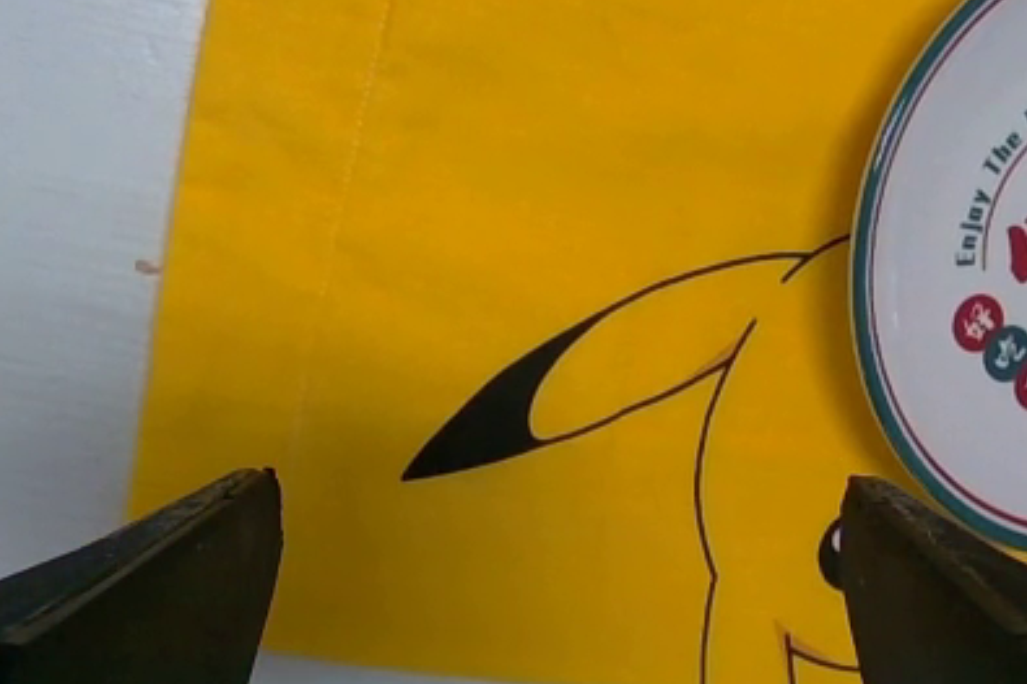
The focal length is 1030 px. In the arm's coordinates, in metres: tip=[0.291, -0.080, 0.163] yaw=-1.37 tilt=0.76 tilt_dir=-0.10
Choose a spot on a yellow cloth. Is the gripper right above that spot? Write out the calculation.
Yellow cloth: at (568, 29)
Going straight down, the gripper lands at: (436, 358)
Error right in the picture ≈ 0.038 m
Error up in the picture ≈ 0.089 m
Picture right, in the arm's axes = (cos(yaw), sin(yaw)) = (cos(-1.37), sin(-1.37)) = (0.199, -0.980)
Picture up, in the arm's axes = (-sin(yaw), cos(yaw)) = (0.980, 0.199)
Move = error right · picture right + error up · picture up = 0.038 · (0.199, -0.980) + 0.089 · (0.980, 0.199) = (0.095, -0.020) m
New position = tip + move = (0.291, -0.080) + (0.095, -0.020) = (0.386, -0.100) m
Length of the move = √(0.095² + (-0.020)²) = 0.097 m
Lined up (within 0.02 m)? 0.097 ≥ 0.02, so no
